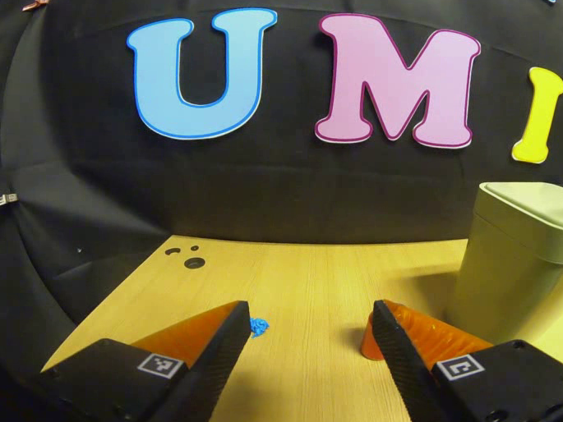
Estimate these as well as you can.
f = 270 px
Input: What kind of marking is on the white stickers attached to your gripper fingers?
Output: Black-and-white square marker patterns
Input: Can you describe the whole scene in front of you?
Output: A light wooden surface stands in front of a black backdrop decorated with big colourful letters in blue, pink and yellow. A pale bin-like container sits on the right, and a small crumpled blue item lies near your left finger. Your two black and orange gripper fingers reach in from the bottom.
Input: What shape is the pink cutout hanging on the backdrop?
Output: It is shaped like a capital letter M.
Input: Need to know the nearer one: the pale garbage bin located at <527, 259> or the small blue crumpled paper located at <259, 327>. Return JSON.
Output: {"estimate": "pale garbage bin"}
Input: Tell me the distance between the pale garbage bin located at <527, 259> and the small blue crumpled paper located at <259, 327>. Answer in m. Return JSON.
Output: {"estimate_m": 0.420}
